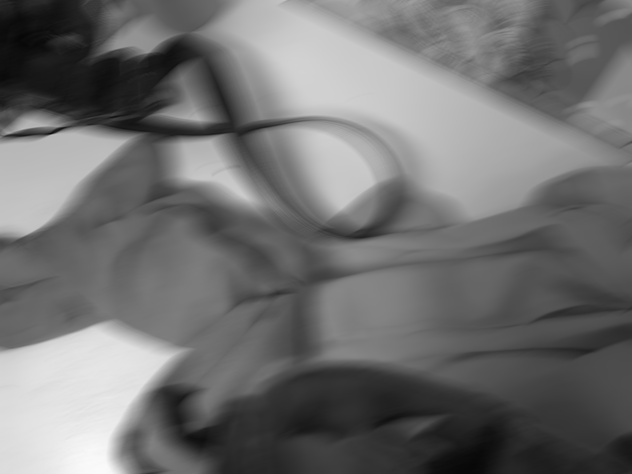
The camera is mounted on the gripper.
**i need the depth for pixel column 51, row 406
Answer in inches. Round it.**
15 inches from the camera.

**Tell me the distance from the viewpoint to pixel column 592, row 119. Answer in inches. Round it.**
Around 19 inches.

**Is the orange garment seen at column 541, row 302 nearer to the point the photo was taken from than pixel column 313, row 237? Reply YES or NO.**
YES

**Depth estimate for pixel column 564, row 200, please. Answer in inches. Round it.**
It's roughly 16 inches from the lens.

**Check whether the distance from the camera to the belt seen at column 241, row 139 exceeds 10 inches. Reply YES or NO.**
YES

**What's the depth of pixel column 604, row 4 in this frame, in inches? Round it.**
Close to 15 inches.

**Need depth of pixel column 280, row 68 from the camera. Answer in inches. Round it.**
It's 20 inches away.

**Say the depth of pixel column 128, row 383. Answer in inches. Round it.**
Maybe 15 inches.

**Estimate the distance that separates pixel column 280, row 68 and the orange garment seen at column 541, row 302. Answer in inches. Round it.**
About 15 inches.

